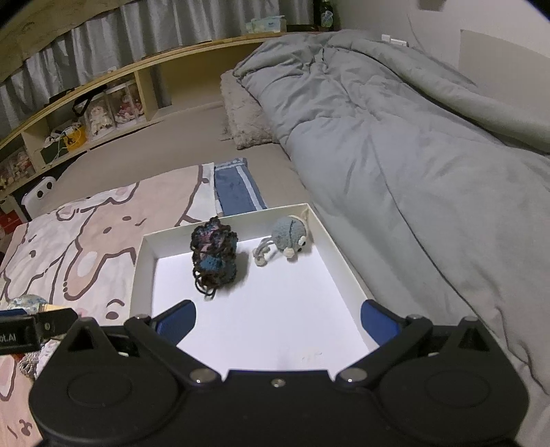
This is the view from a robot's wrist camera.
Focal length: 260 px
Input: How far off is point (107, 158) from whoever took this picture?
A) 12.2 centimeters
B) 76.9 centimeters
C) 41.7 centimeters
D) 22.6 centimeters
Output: B) 76.9 centimeters
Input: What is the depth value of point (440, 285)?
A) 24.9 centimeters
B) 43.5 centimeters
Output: A) 24.9 centimeters
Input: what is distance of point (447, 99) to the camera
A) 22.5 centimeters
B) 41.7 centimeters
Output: B) 41.7 centimeters
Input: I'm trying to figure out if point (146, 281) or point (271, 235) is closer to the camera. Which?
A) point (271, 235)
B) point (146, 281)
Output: B) point (146, 281)
